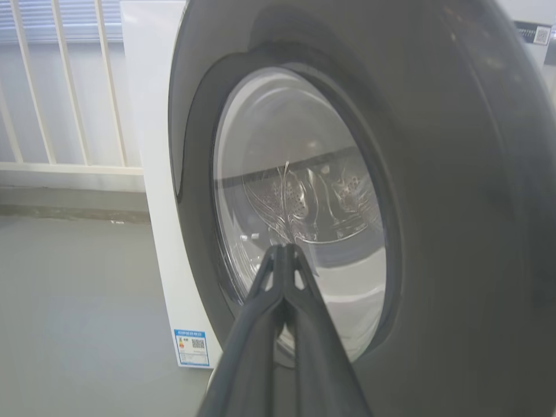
Given the spot at (142, 82) and the spot at (6, 35), the farther one from the lens is the spot at (6, 35).
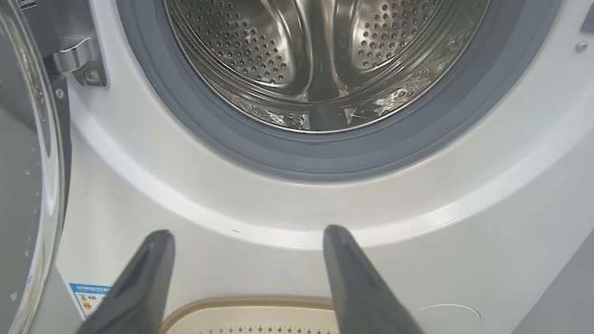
Given the spot at (243, 204) and the spot at (592, 260), the farther one from the lens is the spot at (592, 260).
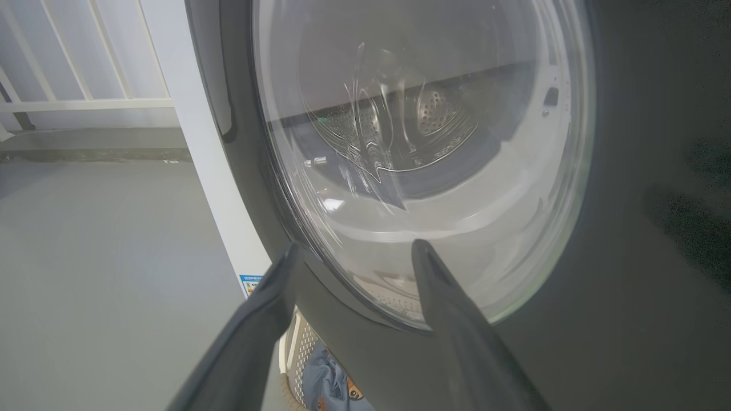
Given the spot at (99, 103) and the spot at (142, 208), the farther one from the lens is the spot at (99, 103).
